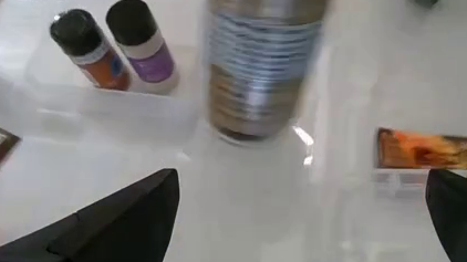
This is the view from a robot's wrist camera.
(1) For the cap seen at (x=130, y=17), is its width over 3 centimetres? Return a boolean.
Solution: True
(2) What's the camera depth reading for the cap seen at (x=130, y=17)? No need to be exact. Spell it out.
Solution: Thirty-five centimetres.
